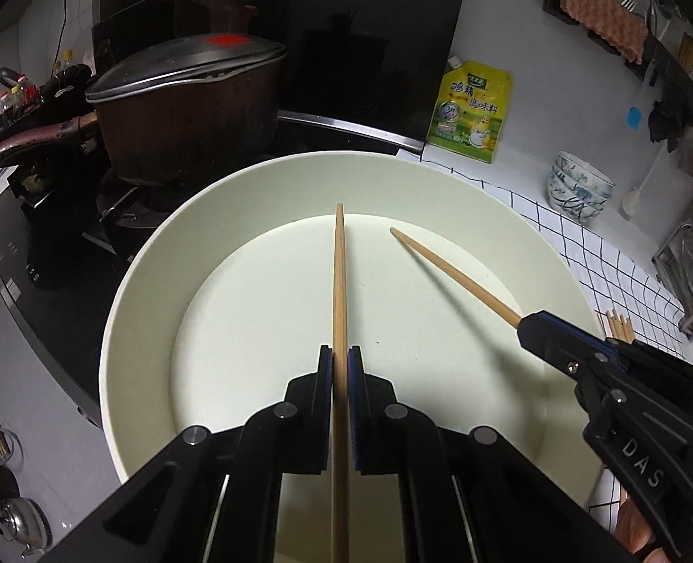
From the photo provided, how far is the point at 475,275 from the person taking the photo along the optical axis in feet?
0.747

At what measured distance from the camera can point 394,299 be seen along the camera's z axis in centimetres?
20.1

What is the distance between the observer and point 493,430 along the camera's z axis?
0.216 ft

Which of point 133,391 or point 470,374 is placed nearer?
point 133,391

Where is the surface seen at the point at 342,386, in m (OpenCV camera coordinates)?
(-0.001, 0.043, 0.113)

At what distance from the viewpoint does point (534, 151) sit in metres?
0.420

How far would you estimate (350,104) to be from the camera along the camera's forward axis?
1.348 feet

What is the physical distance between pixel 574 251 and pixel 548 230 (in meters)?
0.054

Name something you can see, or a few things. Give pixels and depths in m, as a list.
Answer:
- pale plate [151, 257]: 0.131 m

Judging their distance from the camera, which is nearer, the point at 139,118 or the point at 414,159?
the point at 139,118

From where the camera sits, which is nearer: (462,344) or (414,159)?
(462,344)

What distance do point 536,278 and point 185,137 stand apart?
0.290 meters

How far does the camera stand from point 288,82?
0.404 m

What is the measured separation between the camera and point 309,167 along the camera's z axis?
20.6 centimetres

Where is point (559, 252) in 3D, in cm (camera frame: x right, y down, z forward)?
(29.1, -4.0, 31.5)

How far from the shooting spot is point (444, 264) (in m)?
0.191

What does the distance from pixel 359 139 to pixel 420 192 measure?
24.6 centimetres

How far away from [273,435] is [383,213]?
214mm
